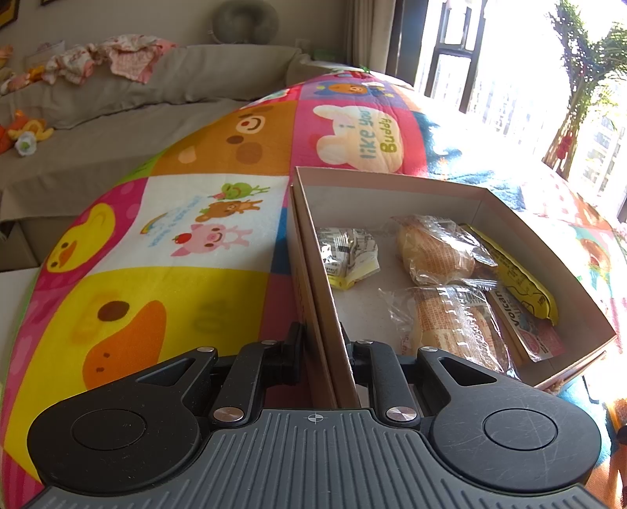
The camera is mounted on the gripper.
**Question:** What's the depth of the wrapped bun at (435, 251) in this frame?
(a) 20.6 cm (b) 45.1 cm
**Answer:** (a)

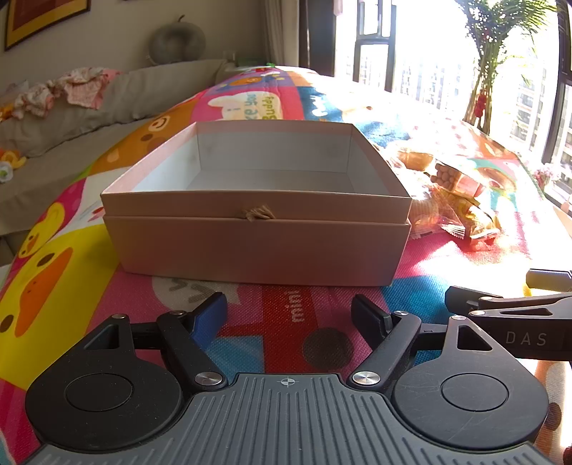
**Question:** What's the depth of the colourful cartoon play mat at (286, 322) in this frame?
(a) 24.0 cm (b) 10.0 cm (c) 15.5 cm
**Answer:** (c)

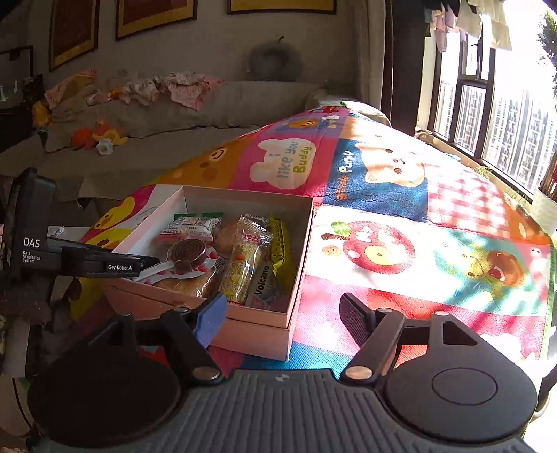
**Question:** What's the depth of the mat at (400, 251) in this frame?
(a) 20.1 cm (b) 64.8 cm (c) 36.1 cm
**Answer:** (c)

